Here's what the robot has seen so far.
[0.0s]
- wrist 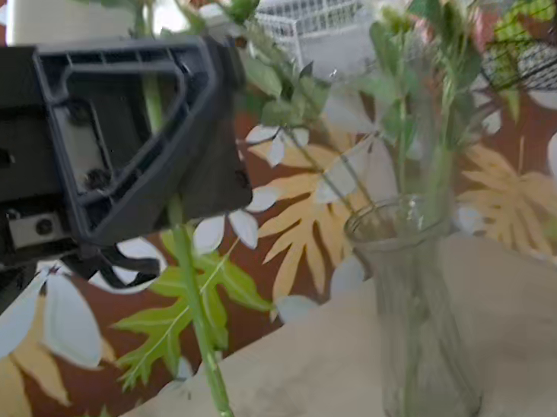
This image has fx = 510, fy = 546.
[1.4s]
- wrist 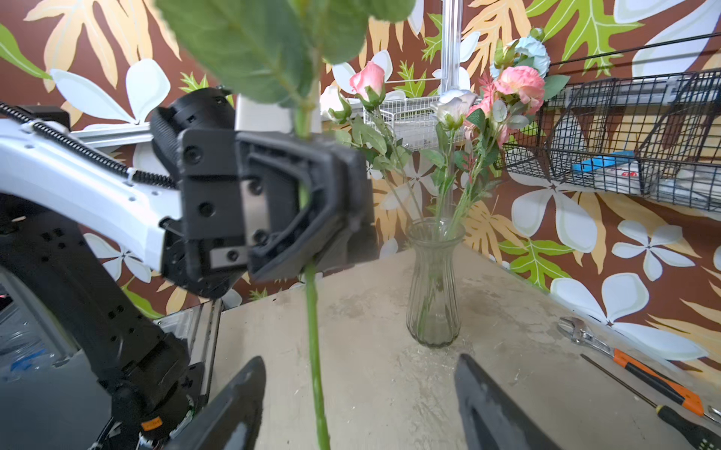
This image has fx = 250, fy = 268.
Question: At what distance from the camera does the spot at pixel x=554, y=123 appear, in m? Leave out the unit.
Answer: 0.503

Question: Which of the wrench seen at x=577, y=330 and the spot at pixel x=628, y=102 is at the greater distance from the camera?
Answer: wrench seen at x=577, y=330

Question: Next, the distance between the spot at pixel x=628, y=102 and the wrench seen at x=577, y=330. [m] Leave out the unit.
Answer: 0.368

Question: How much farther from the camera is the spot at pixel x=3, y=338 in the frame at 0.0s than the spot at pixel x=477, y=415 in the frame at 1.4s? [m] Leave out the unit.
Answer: 0.607

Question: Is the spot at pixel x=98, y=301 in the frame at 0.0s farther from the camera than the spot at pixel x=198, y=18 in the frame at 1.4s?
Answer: Yep.

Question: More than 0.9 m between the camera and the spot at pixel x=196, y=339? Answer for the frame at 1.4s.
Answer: Nope.

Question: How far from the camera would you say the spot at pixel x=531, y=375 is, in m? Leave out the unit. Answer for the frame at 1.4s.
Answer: 0.415

